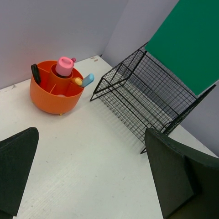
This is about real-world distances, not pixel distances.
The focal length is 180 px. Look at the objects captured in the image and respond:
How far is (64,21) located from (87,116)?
29.1cm

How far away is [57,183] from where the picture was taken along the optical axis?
0.401 m

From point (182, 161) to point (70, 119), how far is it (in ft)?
1.553

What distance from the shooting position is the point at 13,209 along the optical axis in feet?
0.337

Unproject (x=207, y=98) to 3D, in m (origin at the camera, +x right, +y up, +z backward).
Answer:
(0.379, 0.043, -0.713)

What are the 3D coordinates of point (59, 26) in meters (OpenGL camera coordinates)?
(-0.147, 0.243, -0.515)

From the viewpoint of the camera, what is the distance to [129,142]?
0.584 m

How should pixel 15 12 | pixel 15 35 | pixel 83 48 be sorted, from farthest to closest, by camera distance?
pixel 83 48
pixel 15 35
pixel 15 12

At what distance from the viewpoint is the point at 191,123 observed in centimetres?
78.6

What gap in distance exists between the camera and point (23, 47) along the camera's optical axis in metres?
0.459

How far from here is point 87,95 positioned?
2.090 ft

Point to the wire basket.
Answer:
(142, 93)

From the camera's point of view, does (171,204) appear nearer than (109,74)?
Yes

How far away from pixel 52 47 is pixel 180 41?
1.284ft

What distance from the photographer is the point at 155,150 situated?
125 millimetres

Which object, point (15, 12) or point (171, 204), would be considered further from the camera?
point (15, 12)

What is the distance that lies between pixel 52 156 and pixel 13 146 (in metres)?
0.356

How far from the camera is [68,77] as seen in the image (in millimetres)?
479
